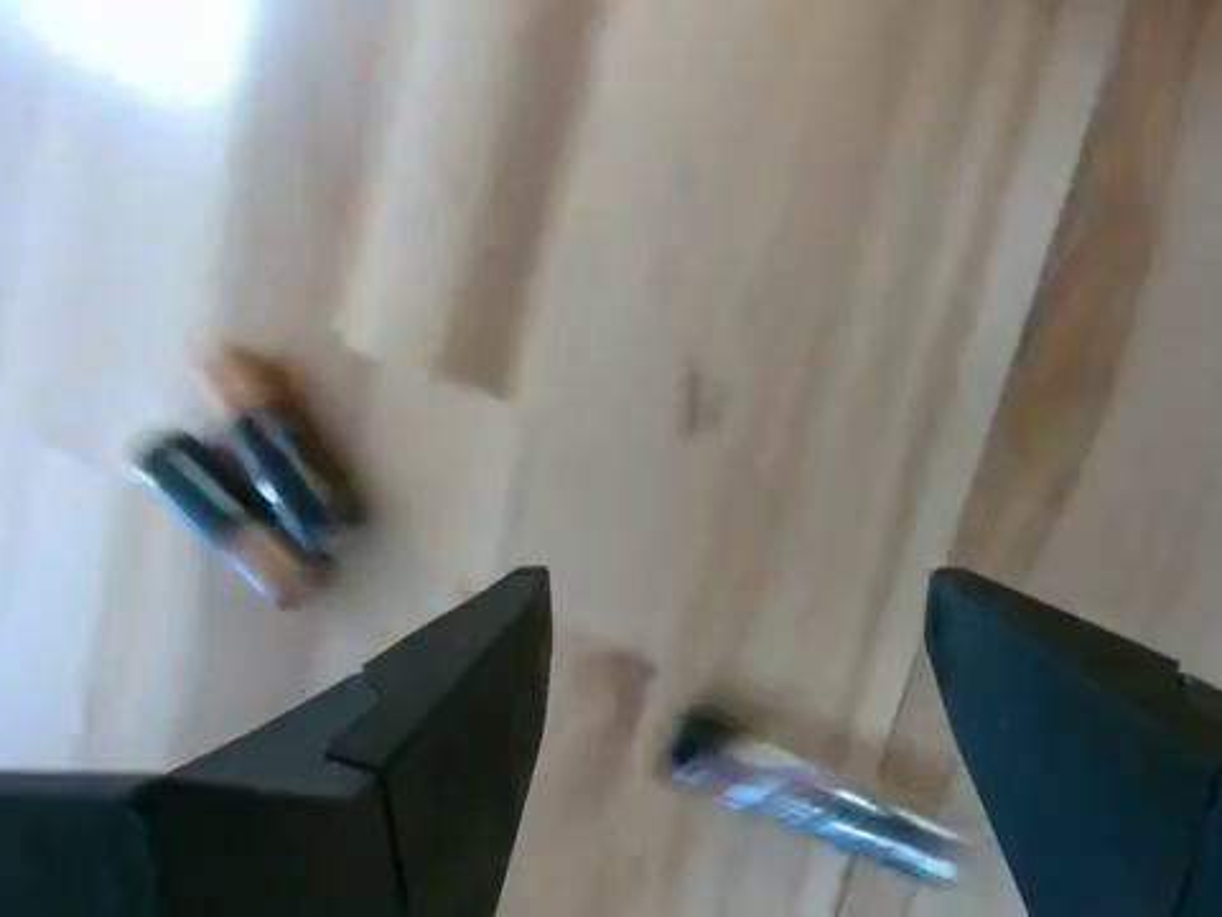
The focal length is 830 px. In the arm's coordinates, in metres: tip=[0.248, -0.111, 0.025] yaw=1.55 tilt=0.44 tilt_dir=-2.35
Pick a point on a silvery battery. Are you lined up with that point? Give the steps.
Silvery battery: pixel (813, 803)
Going straight down, the gripper lands at: (807, 562)
Gap right in the image ≈ 0.001 m
Gap up in the image ≈ -0.044 m
Image right, in the arm's axes = (cos(yaw), sin(yaw)) = (cos(1.55), sin(1.55)) = (0.021, 1.000)
Image up, in the arm's axes = (-sin(yaw), cos(yaw)) = (-1.000, 0.021)
Move = gap right × image right + gap up × image up = 0.001 × (0.021, 1.000) + (-0.044) × (-1.000, 0.021) = (0.044, 0.000) m
Target = tip + move = (0.248, -0.111) + (0.044, 0.000) = (0.292, -0.111) m
Distance to move = √(0.044² + 0.000²) = 0.044 m
Lined up (within 0.02 m)? 0.044 ≥ 0.02, so no
